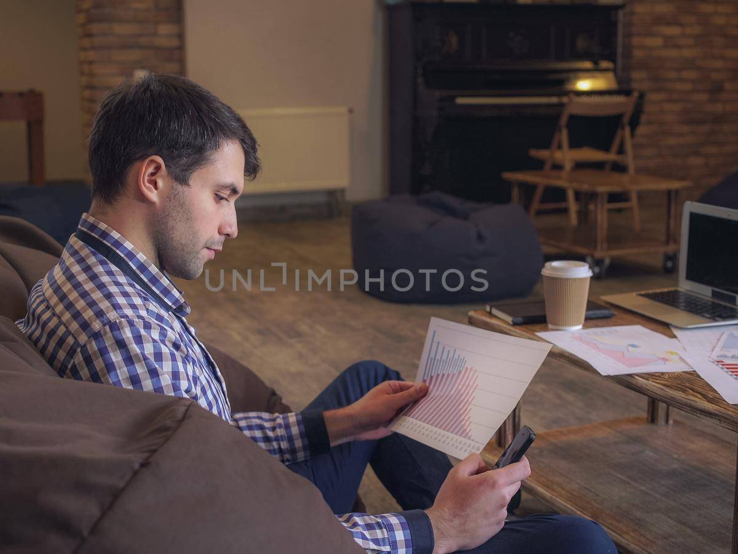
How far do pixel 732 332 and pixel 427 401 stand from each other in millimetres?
698

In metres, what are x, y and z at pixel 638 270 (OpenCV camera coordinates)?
(1.36, -0.03, 4.75)

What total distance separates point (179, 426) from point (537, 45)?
6.13 m

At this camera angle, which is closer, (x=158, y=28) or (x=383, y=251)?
(x=383, y=251)

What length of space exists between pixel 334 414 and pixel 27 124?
5402mm

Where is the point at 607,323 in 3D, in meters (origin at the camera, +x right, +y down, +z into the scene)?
(0.49, 0.10, 1.93)

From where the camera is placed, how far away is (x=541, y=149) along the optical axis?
6.46 metres

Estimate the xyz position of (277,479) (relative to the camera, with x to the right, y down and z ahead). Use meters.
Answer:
(-0.09, 0.20, 0.90)

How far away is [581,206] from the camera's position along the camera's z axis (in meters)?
5.32

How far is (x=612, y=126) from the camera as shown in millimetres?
6598

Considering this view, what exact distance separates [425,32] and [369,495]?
14.8ft

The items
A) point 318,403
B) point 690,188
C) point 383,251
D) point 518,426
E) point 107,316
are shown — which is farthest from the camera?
point 690,188

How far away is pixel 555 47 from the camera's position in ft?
21.7

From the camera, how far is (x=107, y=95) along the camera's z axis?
4.19 ft

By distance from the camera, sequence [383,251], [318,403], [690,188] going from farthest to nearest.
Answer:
1. [690,188]
2. [383,251]
3. [318,403]

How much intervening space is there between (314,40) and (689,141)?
3.06 m

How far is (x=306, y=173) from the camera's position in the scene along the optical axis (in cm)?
635

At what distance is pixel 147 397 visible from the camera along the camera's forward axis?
36.5 inches

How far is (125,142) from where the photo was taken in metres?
1.21

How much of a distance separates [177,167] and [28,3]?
768 cm

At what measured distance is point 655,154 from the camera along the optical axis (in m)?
7.16

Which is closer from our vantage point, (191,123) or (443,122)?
(191,123)

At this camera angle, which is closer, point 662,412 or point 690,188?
point 662,412
